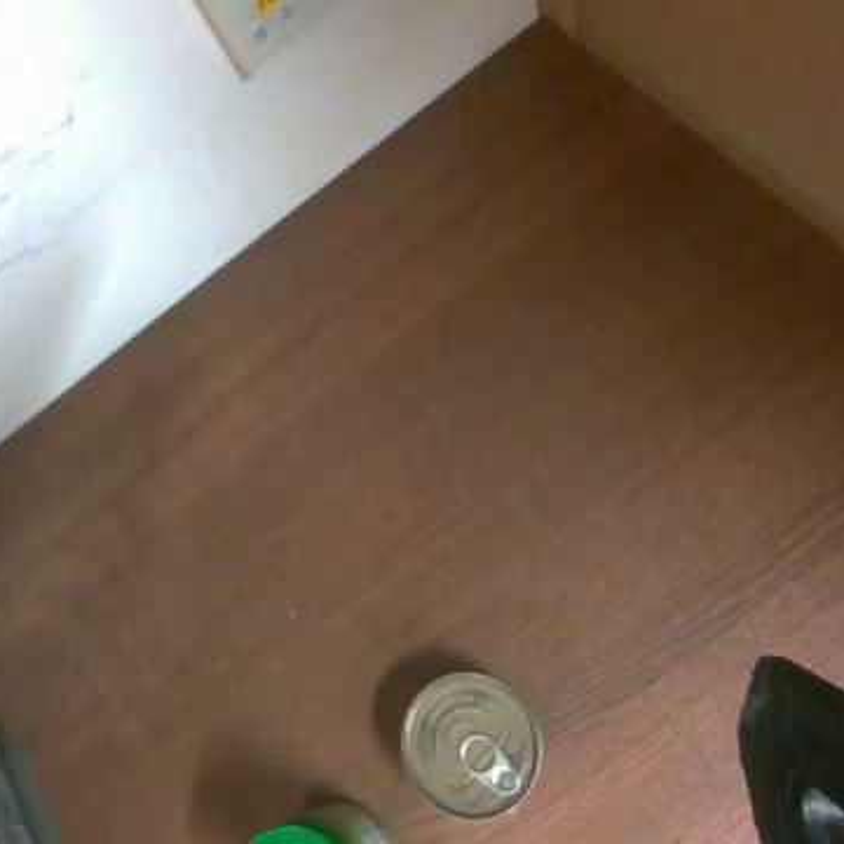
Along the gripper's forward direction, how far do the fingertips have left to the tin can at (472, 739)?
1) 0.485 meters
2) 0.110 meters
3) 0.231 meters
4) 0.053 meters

3)

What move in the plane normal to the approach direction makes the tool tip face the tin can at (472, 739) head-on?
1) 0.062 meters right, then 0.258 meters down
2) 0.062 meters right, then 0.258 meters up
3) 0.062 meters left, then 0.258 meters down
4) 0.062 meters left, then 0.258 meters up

1)

